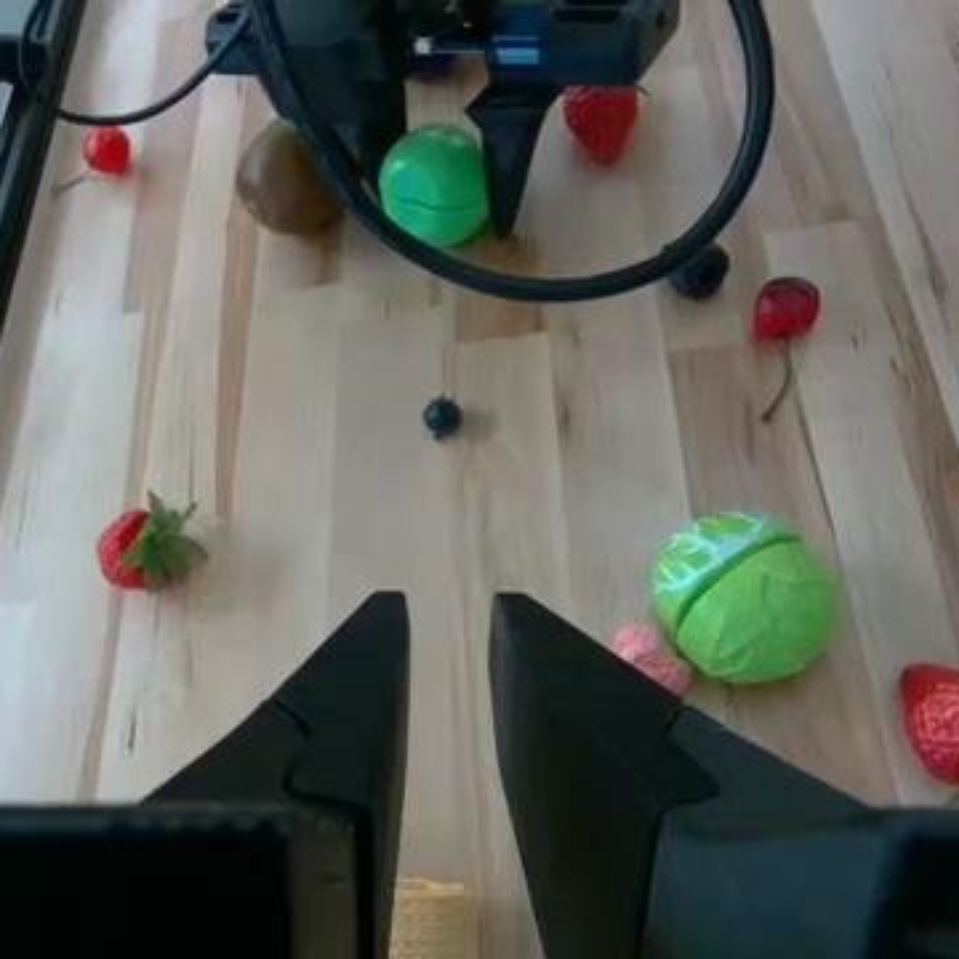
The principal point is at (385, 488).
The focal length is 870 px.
Compute the position of the green ball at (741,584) relative to the camera in inches. Axis convention: x right, y down, z forward.
(4.1, 1.1, 9.8)
